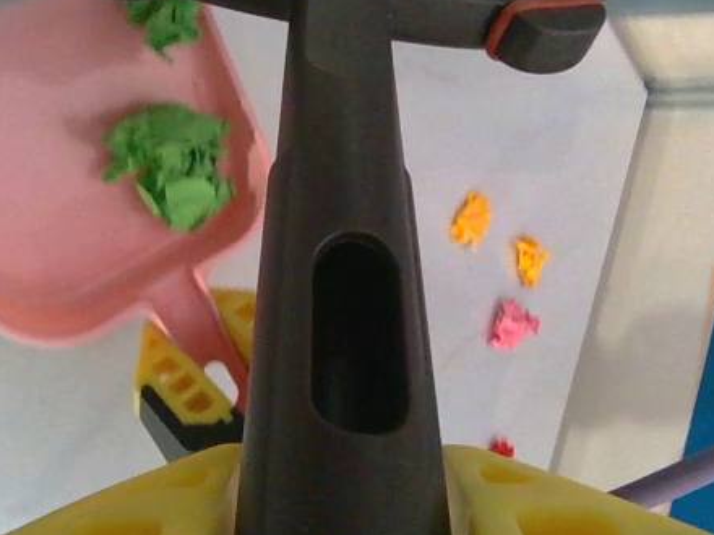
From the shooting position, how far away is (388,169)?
0.101m

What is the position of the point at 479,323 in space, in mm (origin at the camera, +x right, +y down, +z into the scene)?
(118, 54, 624)

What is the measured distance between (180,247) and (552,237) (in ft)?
1.698

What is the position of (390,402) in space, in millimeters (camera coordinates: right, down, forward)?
(4, 17, 82)

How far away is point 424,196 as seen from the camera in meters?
0.530

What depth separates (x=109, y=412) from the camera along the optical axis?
34.7cm

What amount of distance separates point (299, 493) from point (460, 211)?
51.4 cm

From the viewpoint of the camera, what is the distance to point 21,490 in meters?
0.318

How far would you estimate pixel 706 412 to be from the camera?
777 mm

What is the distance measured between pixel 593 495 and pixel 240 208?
241mm

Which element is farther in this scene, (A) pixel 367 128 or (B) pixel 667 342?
(B) pixel 667 342

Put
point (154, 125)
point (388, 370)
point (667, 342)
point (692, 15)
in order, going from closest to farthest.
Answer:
1. point (388, 370)
2. point (154, 125)
3. point (692, 15)
4. point (667, 342)

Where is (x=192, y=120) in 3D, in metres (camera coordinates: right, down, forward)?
(-0.074, -0.066, 0.282)

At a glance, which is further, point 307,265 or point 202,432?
point 202,432

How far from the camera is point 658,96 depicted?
90.4 cm

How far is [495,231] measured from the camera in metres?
0.622

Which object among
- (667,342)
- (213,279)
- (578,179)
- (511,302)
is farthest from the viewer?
(667,342)

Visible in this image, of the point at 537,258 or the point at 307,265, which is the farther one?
the point at 537,258

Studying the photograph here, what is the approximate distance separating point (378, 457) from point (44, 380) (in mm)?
293

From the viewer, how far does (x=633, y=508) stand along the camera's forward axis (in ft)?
0.244

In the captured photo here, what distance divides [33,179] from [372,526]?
237 mm

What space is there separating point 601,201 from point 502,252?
24.2 centimetres

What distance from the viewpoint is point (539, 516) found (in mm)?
73
